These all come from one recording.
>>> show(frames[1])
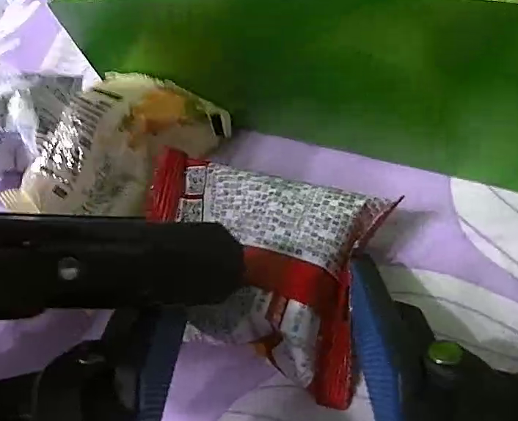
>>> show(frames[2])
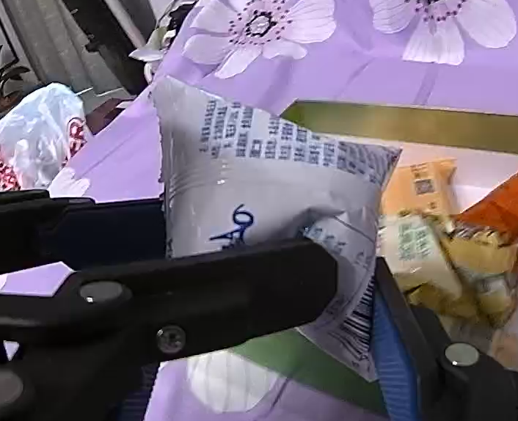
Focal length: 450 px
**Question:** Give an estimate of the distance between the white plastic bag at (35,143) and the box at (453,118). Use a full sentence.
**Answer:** The vector from the white plastic bag at (35,143) to the box at (453,118) has a length of 30.9 inches.

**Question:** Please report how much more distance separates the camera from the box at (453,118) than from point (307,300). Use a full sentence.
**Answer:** The depth gap between point (307,300) and the farther box at (453,118) is 8.2 inches.

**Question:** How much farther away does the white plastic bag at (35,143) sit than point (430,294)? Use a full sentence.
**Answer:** Behind point (430,294), at a greater camera distance, sits the white plastic bag at (35,143), by 23.5 inches.

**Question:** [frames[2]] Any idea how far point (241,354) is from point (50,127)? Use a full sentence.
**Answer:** As the crow flies, point (241,354) to point (50,127) is 28.6 inches.

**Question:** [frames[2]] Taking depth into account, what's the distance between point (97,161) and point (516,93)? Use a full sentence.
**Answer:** distance from point (97,161) to point (516,93) is roughly 19.3 inches

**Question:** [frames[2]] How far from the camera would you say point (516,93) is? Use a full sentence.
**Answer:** Along the camera's viewing axis, point (516,93) is 15.8 inches out.

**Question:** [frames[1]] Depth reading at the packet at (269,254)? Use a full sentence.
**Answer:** The packet at (269,254) is at a depth of 4.5 inches.

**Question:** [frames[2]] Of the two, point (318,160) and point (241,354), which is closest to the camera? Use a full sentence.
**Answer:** Looking at point (318,160) and point (241,354), the camera sits closer to point (318,160).

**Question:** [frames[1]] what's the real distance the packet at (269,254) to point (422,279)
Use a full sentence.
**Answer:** The estimated distance from point (422,279) to the packet at (269,254) is 1.8 inches.

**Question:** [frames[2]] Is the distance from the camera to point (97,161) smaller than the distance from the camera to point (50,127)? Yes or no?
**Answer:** Yes.

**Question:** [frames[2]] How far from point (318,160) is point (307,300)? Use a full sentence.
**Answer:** Measured point to point, point (307,300) and point (318,160) are 1.2 inches apart.

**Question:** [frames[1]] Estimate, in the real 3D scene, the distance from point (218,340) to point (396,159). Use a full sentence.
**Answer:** The distance from point (218,340) to point (396,159) is 3.2 inches.

